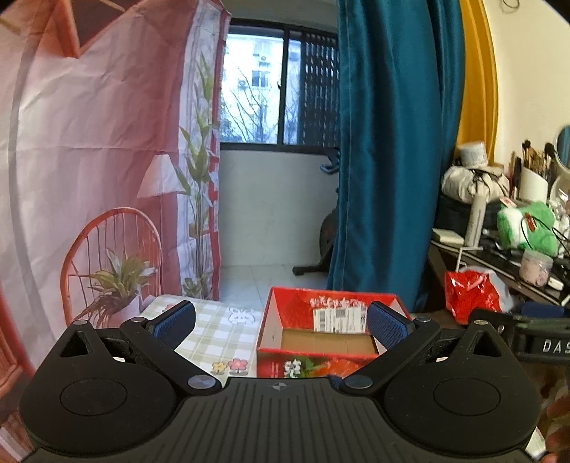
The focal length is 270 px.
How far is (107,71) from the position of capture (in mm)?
391

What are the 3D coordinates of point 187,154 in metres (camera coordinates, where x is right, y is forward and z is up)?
(-0.324, 0.857, 0.302)

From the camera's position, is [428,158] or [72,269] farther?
[428,158]

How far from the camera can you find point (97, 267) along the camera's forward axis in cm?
48.3

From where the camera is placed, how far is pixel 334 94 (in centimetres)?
220.8

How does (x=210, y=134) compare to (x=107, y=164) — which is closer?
(x=107, y=164)

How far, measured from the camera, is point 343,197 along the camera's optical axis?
2.200 ft

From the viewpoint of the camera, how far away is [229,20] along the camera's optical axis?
3.124ft

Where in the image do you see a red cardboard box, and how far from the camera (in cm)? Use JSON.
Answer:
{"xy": [331, 333], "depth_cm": 61.8}

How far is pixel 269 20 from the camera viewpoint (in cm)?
182.5

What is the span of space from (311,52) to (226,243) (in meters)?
1.953

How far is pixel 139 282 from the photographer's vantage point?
0.651m

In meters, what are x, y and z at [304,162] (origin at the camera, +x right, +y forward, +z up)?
(0.194, 2.143, 0.650)

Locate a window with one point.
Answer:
(264, 89)

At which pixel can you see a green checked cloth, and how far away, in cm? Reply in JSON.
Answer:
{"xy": [210, 331], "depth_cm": 61.8}

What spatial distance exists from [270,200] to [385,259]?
1.572m

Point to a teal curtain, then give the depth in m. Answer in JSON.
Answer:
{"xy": [395, 142], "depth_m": 0.584}

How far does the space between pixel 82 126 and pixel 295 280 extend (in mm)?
1878

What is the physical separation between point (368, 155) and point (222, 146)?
1691 mm

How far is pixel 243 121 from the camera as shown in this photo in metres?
2.104

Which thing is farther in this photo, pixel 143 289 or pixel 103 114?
pixel 143 289
